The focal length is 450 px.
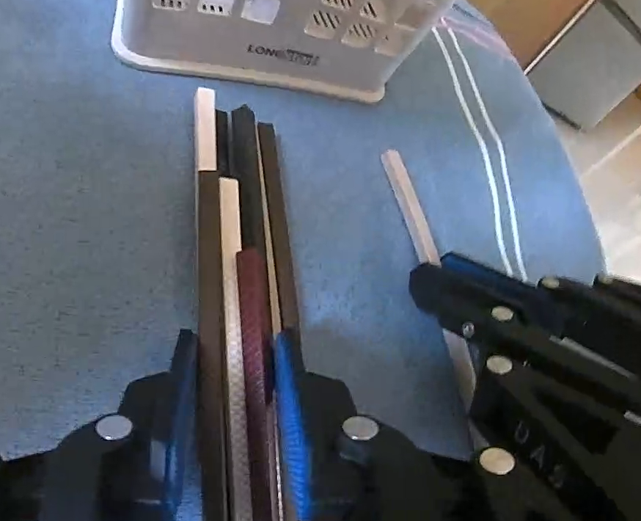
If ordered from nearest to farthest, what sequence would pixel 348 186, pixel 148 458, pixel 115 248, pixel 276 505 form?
1. pixel 148 458
2. pixel 276 505
3. pixel 115 248
4. pixel 348 186

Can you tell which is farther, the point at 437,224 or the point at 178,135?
the point at 437,224

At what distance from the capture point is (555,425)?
0.088 metres

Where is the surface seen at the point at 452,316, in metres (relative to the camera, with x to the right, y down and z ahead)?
(0.045, 0.019, 0.149)

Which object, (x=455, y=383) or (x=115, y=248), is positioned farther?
(x=455, y=383)

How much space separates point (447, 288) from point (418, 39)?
0.365ft

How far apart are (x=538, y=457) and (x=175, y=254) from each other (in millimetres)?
118

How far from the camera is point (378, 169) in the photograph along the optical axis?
0.635 feet

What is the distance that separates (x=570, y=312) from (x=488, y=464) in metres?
0.094

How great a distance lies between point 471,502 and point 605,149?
7.102ft

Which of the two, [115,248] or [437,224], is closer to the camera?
[115,248]

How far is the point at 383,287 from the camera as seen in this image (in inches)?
6.58

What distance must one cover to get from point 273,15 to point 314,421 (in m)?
0.147

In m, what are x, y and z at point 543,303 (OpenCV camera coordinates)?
(0.078, 0.015, 0.142)

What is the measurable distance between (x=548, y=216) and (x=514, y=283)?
0.339ft

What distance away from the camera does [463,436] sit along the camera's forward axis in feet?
0.511

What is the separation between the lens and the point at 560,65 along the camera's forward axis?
1265mm

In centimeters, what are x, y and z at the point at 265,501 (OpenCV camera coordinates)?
(-1.2, 6.3, 10.6)

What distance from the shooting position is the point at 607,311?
132mm

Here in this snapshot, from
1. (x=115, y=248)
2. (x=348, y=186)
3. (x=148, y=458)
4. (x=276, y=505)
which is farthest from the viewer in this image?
(x=348, y=186)

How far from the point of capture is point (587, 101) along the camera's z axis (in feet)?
4.670

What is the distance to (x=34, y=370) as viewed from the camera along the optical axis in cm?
10.0

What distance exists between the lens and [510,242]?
21.3 cm
